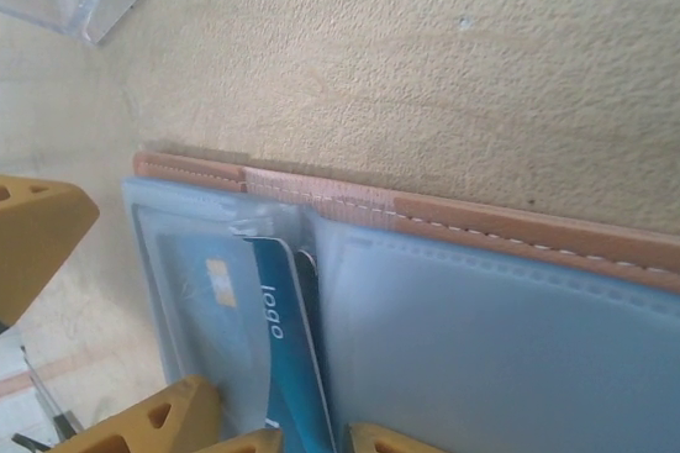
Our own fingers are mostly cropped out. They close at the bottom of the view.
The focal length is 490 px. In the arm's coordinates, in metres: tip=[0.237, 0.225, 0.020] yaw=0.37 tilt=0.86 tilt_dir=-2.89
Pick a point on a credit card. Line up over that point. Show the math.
Credit card: at (293, 386)
Going straight down, the gripper lands at: (340, 434)
Gap right in the image ≈ -0.009 m
Gap up in the image ≈ 0.009 m
Image right, in the arm's axes = (cos(yaw), sin(yaw)) = (cos(0.37), sin(0.37)) = (0.932, 0.362)
Image up, in the arm's axes = (-sin(yaw), cos(yaw)) = (-0.362, 0.932)
Move = gap right × image right + gap up × image up = -0.009 × (0.932, 0.362) + 0.009 × (-0.362, 0.932) = (-0.012, 0.005) m
Target = tip + move = (0.237, 0.225) + (-0.012, 0.005) = (0.225, 0.230) m
Length of the move = √((-0.012)² + 0.005²) = 0.013 m
Lined up to begin with (within 0.02 m)? 0.013 < 0.02, so yes
